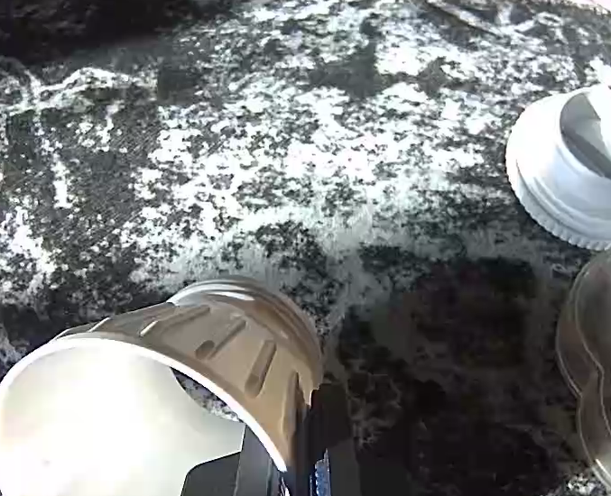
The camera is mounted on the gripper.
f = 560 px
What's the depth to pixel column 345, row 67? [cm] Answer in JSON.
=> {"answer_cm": 25.3}
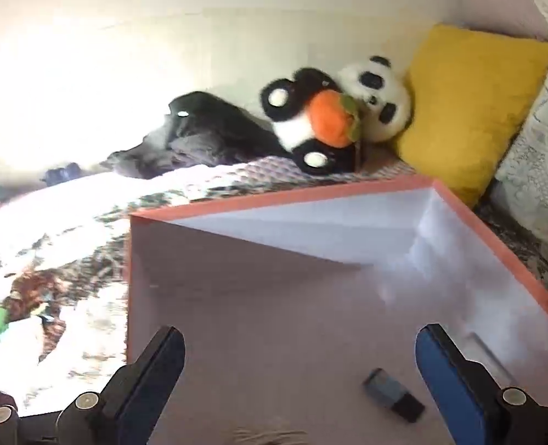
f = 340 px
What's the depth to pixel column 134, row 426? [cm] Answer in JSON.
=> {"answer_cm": 6.9}
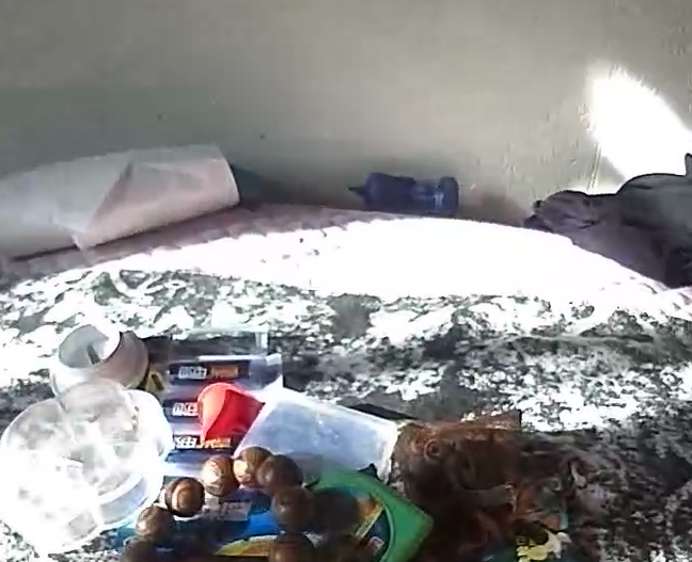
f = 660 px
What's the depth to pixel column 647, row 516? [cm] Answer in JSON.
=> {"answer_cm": 30.7}
